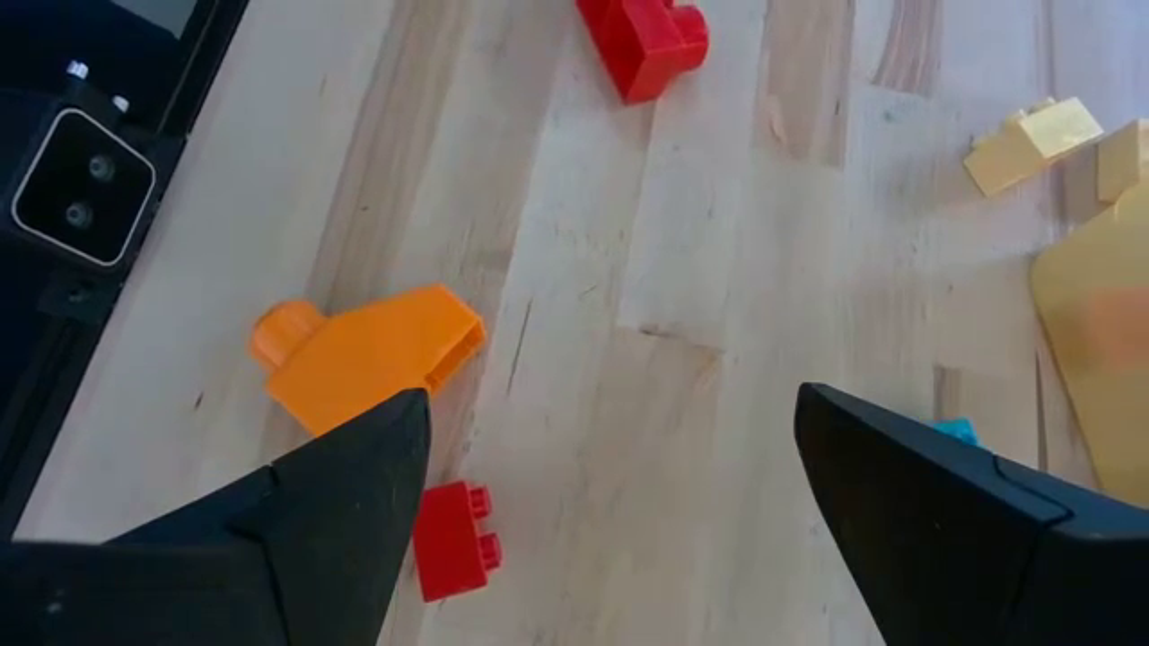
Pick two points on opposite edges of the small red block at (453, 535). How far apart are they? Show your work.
Actual span ≈ 3.2 cm
Edge pixels: (443, 486), (466, 591)
Span in the image = √((466 - 443)² + (591 - 486)²) = 107 px
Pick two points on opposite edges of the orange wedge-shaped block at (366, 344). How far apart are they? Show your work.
Actual span ≈ 6.7 cm
Edge pixels: (270, 379), (468, 309)
Span in the image = √((468 - 270)² + (379 - 309)²) = 210 px
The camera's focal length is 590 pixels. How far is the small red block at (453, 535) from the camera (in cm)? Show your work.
Depth = focal length × actual span / span in the image = 590 × 3.2 / 107 = 17.6 cm
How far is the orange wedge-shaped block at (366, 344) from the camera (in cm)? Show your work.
Depth = focal length × actual span / span in the image = 590 × 6.7 / 210 = 18.8 cm
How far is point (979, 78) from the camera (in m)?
0.28
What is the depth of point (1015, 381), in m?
0.24
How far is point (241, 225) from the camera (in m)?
0.23
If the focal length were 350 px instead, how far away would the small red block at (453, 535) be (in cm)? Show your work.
Depth = focal length × actual span / span in the image = 350 × 3.2 / 107 = 10.5 cm
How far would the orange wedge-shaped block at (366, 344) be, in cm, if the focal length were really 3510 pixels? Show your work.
Depth = focal length × actual span / span in the image = 3510 × 6.7 / 210 = 112.0 cm
